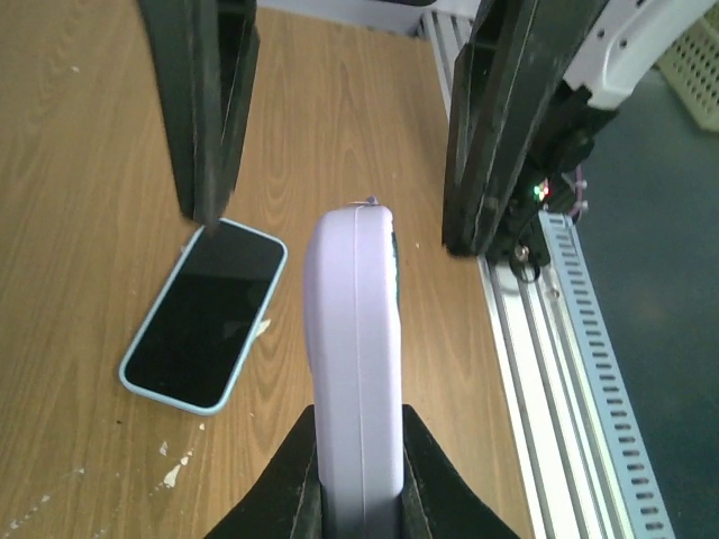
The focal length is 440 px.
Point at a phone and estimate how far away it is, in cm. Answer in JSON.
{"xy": [183, 359], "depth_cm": 31.0}
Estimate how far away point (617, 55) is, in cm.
32.0
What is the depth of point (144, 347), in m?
0.307
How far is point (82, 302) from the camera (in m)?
0.320
